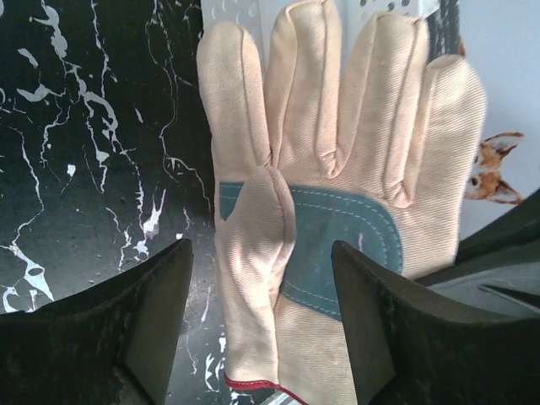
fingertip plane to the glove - 0.035 m
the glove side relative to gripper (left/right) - Right
